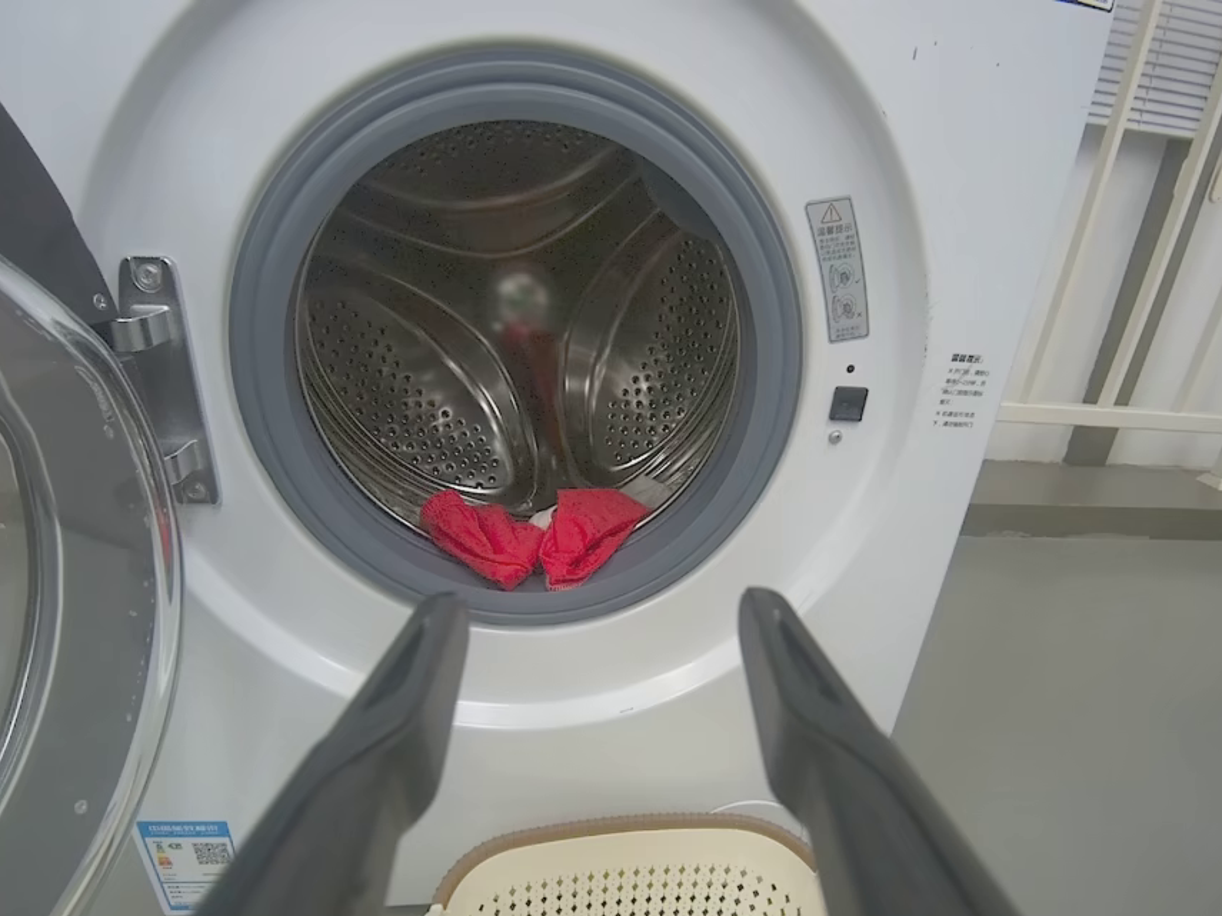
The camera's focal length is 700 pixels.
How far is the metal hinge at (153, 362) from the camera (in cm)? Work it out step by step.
Physical size: about 13.7 cm
Edges: (133, 258), (180, 501)
Apparent size = sqrt((180 - 133)^2 + (501 - 258)^2) = 248 px
Distance from the camera = focal length * physical size / apparent size = 700 * 13.7 / 248 = 38.7 cm
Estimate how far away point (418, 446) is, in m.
0.803
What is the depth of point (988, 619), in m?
1.146
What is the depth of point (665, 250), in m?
0.712
